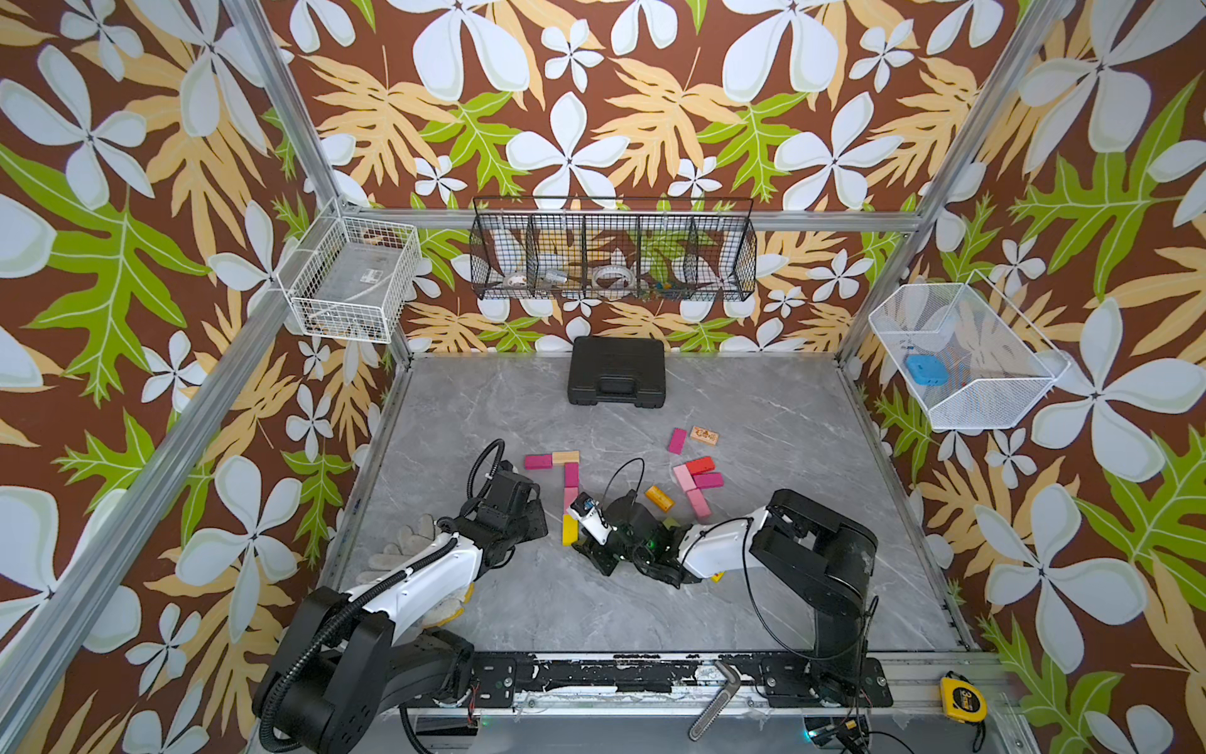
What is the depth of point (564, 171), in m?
0.888
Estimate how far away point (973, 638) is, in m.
0.844
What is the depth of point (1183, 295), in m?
0.522
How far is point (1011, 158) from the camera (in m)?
0.761
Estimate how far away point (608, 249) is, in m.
0.988
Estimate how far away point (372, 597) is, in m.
0.459
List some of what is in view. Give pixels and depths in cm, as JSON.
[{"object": "blue object in basket", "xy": [923, 370], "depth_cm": 83.7}, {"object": "monkey picture wood block", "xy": [699, 433], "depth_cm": 105.9}, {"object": "black base rail", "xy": [494, 680], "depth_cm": 75.4}, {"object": "white wire basket", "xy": [344, 278], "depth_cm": 86.4}, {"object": "magenta block", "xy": [701, 480], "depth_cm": 102.6}, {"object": "black wire basket", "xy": [553, 247], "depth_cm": 100.8}]
